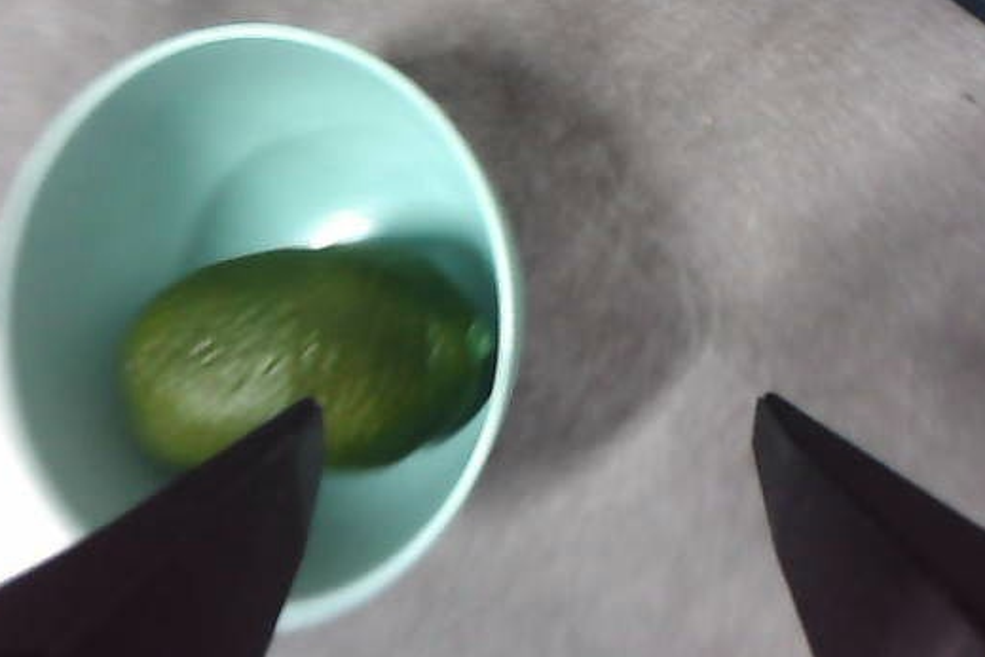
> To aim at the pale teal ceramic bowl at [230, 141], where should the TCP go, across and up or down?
Left: 7.6cm and up: 1.3cm.
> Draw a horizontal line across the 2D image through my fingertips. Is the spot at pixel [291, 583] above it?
No.
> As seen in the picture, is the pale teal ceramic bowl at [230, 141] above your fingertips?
Yes.
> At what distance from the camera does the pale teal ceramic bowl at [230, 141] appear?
21.2cm.
